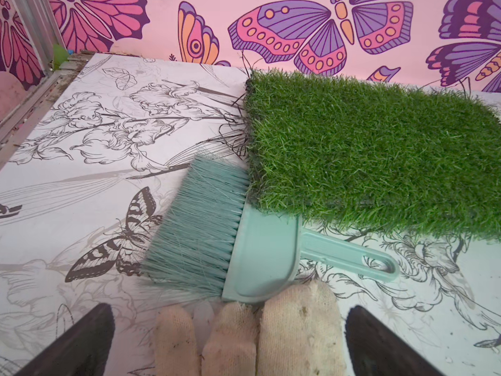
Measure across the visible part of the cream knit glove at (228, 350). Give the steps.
True size ≈ 3.0 cm
Endpoints: (203, 349), (256, 352)
Size in pixels = sqrt((256 - 203)^2 + (352 - 349)^2) = 53 px
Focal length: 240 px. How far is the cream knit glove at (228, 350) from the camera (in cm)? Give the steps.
Distance = focal length * true size / size in pixels = 240 * 3.0 / 53 = 13.6 cm
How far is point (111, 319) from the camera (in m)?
0.09
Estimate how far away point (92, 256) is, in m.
0.18
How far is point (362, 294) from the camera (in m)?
0.18
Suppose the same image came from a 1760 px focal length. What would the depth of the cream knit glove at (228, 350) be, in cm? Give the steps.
Distance = focal length * true size / size in pixels = 1760 * 3.0 / 53 = 99.6 cm
